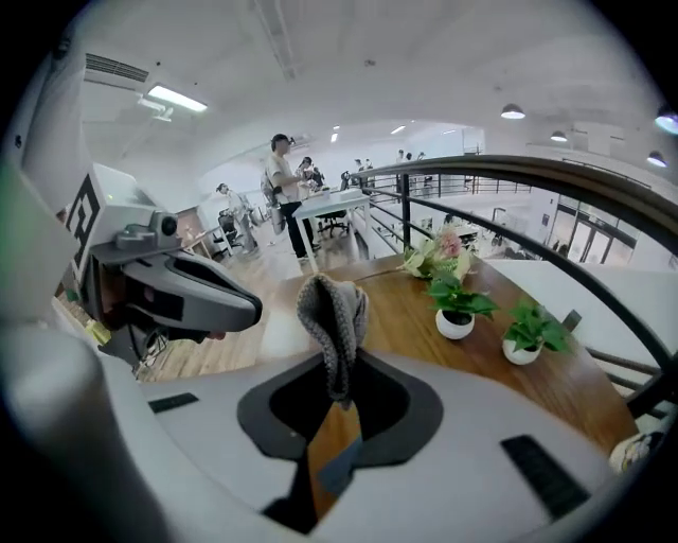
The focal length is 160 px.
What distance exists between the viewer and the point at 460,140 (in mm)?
3166

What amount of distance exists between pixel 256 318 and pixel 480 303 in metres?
0.257

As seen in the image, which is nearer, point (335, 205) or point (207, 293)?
point (207, 293)

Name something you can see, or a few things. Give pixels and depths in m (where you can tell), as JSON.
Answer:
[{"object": "dark railing", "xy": [498, 171]}, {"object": "cloth", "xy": [331, 317], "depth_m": 0.092}, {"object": "person", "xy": [283, 192]}]

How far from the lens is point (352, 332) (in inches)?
3.53

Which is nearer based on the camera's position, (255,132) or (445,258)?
(445,258)

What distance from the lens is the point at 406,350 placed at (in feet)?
0.763

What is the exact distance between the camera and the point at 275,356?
0.864 feet

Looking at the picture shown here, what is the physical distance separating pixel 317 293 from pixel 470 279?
0.402m

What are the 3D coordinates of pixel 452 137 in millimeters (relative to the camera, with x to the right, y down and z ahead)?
(3117, -3738, 3210)

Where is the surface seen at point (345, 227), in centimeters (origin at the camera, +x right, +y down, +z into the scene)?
(6.4, -81.7, 305.0)

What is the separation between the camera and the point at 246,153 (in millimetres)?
3058

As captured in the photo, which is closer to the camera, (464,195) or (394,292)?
(394,292)

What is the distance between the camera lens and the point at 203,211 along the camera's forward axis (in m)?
3.307

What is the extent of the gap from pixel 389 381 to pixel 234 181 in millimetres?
4882

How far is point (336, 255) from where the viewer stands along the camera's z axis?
2.319 meters

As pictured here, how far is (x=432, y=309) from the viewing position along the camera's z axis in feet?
0.946

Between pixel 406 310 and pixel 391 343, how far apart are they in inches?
3.21
